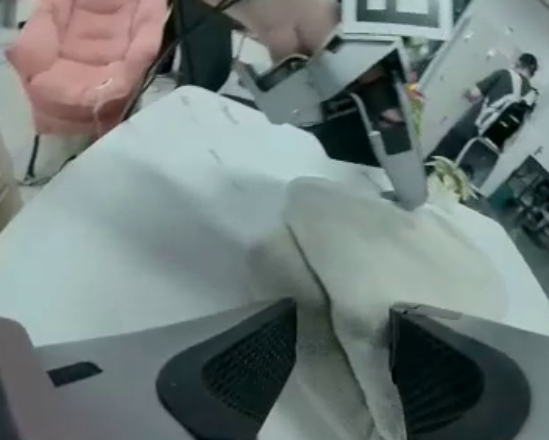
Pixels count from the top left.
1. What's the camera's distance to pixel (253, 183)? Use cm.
22.7 centimeters
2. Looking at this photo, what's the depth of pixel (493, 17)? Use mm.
1210 millimeters
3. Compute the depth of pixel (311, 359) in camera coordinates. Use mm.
138 millimeters
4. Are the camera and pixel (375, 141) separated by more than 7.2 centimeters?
Yes
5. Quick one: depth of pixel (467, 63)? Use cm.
143.1 centimeters
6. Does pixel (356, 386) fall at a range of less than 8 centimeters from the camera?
No
